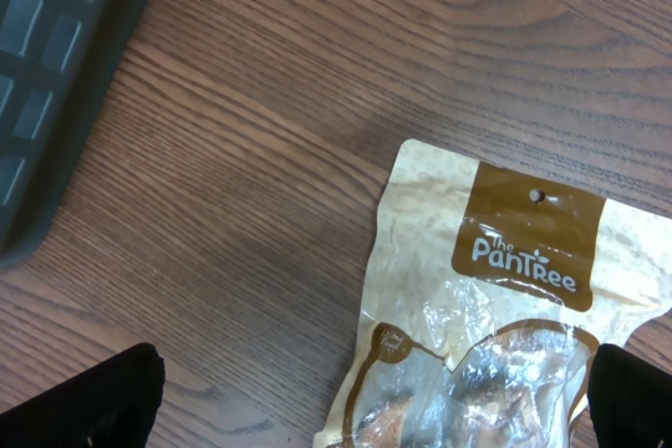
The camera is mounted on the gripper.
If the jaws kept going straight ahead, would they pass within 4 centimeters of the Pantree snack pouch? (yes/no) no
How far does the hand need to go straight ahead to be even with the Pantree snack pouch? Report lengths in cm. 9.7 centimeters
